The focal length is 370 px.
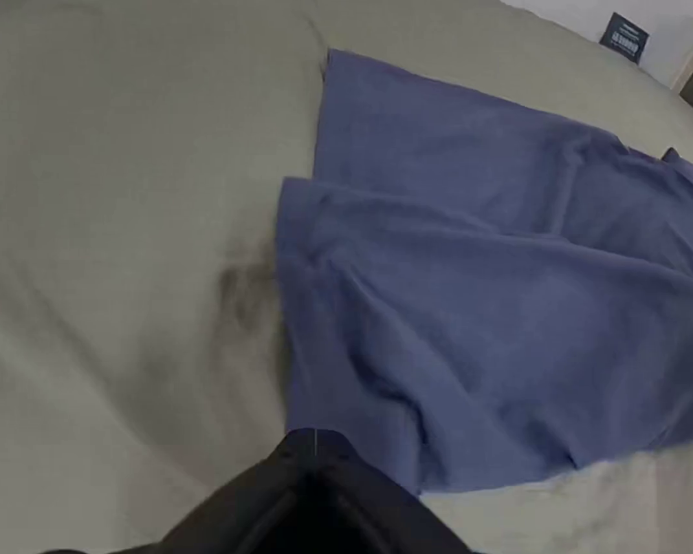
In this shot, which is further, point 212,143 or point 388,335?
point 212,143

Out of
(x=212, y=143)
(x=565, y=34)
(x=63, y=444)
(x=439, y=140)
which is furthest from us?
(x=565, y=34)

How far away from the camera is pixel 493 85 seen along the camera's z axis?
1.127 feet

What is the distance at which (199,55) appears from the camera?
27.7 centimetres

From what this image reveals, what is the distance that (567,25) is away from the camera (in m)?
0.779

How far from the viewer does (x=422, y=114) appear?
26.8 centimetres

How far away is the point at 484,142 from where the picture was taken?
0.855 feet

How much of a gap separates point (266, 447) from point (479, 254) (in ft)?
0.485

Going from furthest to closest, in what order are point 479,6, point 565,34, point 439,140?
point 565,34 → point 479,6 → point 439,140

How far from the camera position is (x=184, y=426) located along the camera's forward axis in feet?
0.444

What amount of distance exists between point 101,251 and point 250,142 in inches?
4.56

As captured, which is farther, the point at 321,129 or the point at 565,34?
the point at 565,34

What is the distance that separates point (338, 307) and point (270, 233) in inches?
2.18

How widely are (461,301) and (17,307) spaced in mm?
236

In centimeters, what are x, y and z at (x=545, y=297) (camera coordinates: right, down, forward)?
(11.4, 1.2, 19.2)

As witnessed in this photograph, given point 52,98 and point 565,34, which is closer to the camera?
point 52,98

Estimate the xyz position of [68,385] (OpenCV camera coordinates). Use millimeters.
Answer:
(-126, 50, 130)

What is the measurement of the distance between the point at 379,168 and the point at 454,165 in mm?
56

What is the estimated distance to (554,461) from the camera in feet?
0.509

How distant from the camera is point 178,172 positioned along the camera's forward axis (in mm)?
201

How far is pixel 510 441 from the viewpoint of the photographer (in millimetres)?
156

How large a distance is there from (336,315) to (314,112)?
0.162 meters

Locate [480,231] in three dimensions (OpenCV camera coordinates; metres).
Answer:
(0.079, -0.027, 0.207)
